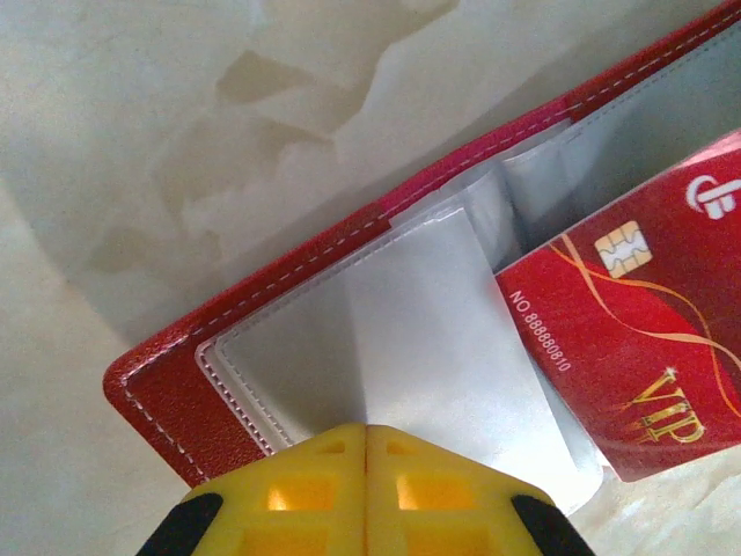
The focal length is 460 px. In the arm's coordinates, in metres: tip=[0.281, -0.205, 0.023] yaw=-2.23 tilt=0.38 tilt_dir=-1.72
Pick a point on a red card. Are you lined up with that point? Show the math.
Red card: at (626, 306)
Where the gripper would land: (351, 421)
Offset right in the picture ≈ 0.056 m
Offset up in the picture ≈ 0.027 m
Picture right, in the arm's axes = (cos(yaw), sin(yaw)) = (cos(-2.23), sin(-2.23)) = (-0.612, -0.790)
Picture up, in the arm's axes = (-sin(yaw), cos(yaw)) = (0.790, -0.612)
Move = offset right × picture right + offset up × picture up = 0.056 × (-0.612, -0.790) + 0.027 × (0.790, -0.612) = (-0.013, -0.061) m
Goal = tip + move = (0.281, -0.205) + (-0.013, -0.061) = (0.268, -0.266) m
Length of the move = √((-0.013)² + (-0.061)²) = 0.062 m
Lined up (within 0.02 m)? 0.062 ≥ 0.02, so no
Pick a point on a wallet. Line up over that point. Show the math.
Wallet: at (382, 323)
Where the gripper would land: (351, 421)
Offset right in the picture ≈ 0.005 m
Offset up in the picture ≈ 0.025 m
Picture right, in the arm's axes = (cos(yaw), sin(yaw)) = (cos(-2.23), sin(-2.23)) = (-0.612, -0.790)
Picture up, in the arm's axes = (-sin(yaw), cos(yaw)) = (0.790, -0.612)
Move = offset right × picture right + offset up × picture up = 0.005 × (-0.612, -0.790) + 0.025 × (0.790, -0.612) = (0.017, -0.019) m
Goal = tip + move = (0.281, -0.205) + (0.017, -0.019) = (0.298, -0.224) m
Length of the move = √(0.017² + (-0.019)²) = 0.025 m
Already lined up (within 0.02 m)? 0.025 ≥ 0.02, so no
